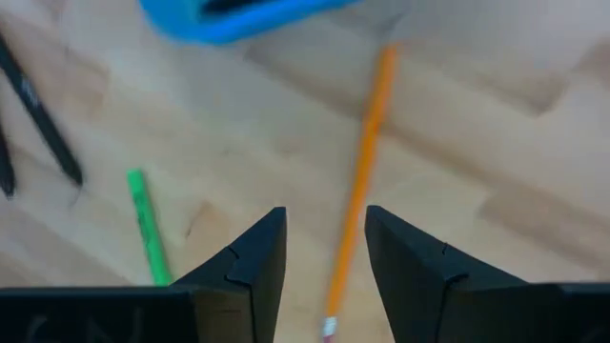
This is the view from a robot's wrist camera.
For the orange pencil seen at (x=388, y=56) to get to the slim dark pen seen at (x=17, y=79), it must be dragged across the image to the left.
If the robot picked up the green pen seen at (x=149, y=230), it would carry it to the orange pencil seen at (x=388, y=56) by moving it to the right in the frame.
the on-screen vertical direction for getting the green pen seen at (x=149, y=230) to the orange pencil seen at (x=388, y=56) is up
